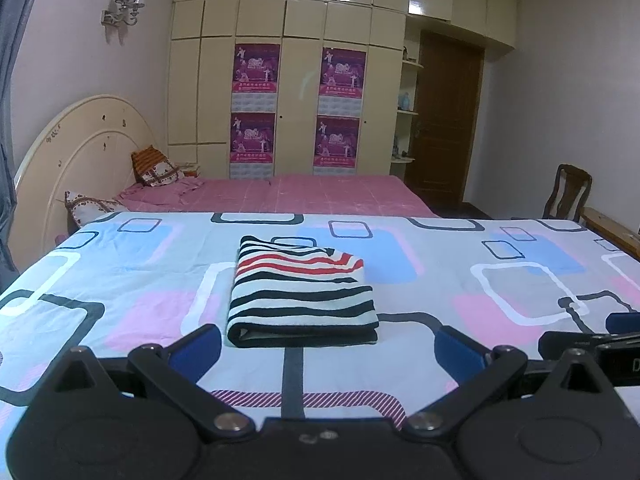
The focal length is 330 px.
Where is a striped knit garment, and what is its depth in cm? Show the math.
Pixel: (294, 295)
Edges: (232, 290), (373, 304)
Apparent size = √((373 − 232)² + (304 − 290)²) = 142 px
Actual size ≈ 20.5 cm
Depth = focal length × actual size / apparent size = 330 × 20.5 / 142 = 47.6 cm
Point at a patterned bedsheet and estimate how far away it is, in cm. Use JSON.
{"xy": [132, 279], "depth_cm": 51.7}
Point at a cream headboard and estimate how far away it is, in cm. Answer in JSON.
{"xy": [83, 149], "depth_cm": 122.9}
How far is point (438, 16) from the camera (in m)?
2.513
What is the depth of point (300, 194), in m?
1.954
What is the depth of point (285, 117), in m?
2.787
